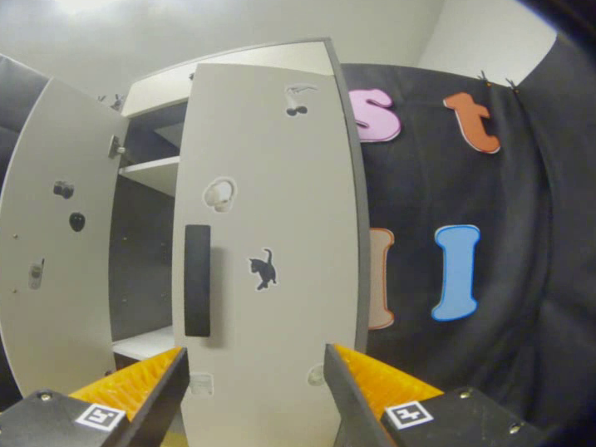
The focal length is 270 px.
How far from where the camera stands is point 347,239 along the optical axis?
0.366 metres

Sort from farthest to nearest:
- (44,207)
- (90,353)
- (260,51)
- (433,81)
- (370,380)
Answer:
(433,81) > (260,51) > (90,353) > (44,207) > (370,380)

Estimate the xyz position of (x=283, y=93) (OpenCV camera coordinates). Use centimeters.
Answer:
(-1.6, -23.7, 37.9)

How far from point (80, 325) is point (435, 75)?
4.322 ft

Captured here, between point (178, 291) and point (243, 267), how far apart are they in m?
0.087

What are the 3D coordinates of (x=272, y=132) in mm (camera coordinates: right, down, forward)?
(-33, -149, 360)

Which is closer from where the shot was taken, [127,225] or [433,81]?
[127,225]

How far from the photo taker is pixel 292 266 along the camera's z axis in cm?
33.6

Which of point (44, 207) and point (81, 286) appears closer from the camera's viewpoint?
point (44, 207)

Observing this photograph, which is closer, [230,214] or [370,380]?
[370,380]

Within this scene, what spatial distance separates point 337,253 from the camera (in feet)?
1.177

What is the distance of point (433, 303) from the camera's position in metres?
0.668

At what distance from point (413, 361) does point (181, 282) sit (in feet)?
2.395

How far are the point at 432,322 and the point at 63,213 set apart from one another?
0.941 meters

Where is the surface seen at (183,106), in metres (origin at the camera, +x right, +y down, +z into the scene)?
(-0.244, -0.304, 0.502)

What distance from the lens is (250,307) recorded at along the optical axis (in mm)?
309

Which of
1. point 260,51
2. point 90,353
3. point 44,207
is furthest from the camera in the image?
point 260,51

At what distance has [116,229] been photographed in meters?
0.476

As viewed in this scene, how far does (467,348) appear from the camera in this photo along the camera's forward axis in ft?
2.061

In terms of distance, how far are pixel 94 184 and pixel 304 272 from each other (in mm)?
442

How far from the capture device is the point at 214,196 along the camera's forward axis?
1.045 ft

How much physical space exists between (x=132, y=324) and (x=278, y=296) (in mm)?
428

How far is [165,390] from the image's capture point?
8.5 centimetres
